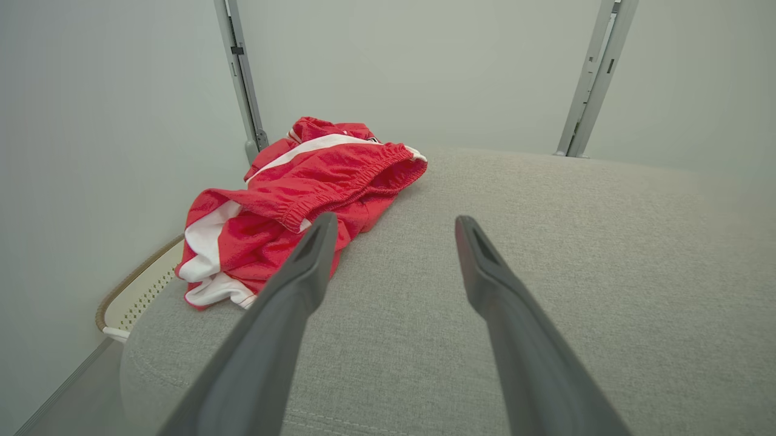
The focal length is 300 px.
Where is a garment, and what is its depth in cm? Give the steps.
Location: (327, 170)
Endpoints: (185, 295), (387, 142)
Span in the image = √((387 - 185)² + (295 - 142)²) = 253 px
Actual span ≈ 27.8 cm
Distance from the camera = focal length · actual span / span in the image = 300 · 27.8 / 253 = 33.0 cm
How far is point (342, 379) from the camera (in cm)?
22.3
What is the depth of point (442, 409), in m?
0.21
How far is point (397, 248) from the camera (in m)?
0.32
